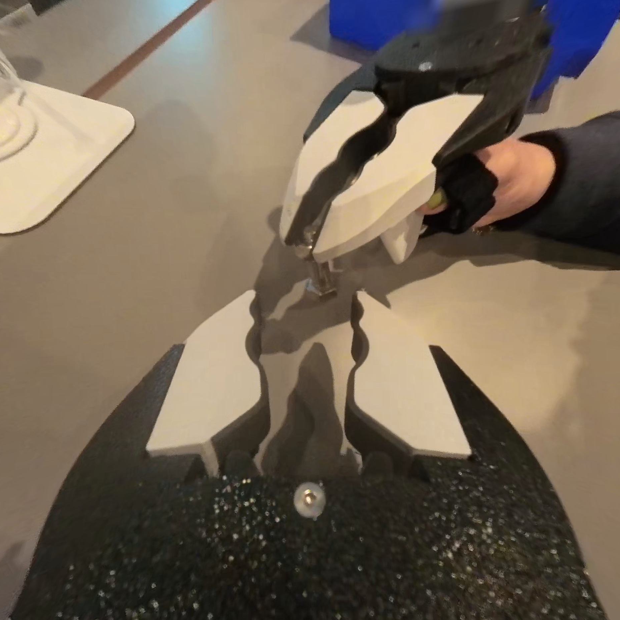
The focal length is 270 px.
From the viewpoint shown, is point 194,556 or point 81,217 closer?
point 194,556

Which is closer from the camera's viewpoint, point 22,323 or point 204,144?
point 22,323

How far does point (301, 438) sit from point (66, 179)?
0.292 m

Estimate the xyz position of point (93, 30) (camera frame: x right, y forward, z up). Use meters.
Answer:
(-0.275, 0.340, 0.355)

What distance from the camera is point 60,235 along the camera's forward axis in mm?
214

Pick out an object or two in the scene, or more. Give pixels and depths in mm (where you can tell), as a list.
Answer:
- grey table (125, 304): 192 mm
- metal bolt (320, 282): 150 mm
- white mat (56, 149): 247 mm
- clear glass (1, 80)
- blue bin (385, 18): 309 mm

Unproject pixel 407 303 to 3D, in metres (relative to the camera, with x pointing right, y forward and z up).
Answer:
(0.073, 0.202, 0.005)

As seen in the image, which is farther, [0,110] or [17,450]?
[0,110]

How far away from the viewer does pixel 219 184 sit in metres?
0.243

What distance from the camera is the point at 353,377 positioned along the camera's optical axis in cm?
8.0

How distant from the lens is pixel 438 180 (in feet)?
0.367

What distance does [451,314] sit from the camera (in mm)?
199

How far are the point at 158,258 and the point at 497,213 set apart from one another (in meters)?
0.247

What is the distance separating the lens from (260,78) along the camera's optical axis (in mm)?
311

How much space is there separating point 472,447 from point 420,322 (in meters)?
0.142

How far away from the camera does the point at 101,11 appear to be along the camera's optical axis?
35.9cm

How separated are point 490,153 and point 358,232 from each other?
0.104m

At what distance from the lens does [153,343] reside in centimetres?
18.1
